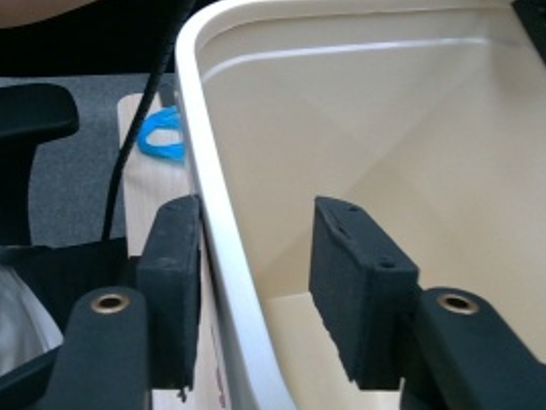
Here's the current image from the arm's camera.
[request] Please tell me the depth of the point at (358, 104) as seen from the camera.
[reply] 21.5 cm or so.
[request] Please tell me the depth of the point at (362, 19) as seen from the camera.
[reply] 18.5 cm or so.
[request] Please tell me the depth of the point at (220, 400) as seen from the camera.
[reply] 35.3 cm or so.
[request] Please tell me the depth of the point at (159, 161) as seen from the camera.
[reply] 50.8 cm or so.
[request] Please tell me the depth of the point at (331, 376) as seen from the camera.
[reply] 31.8 cm or so.
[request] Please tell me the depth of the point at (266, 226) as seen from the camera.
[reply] 26.3 cm or so.
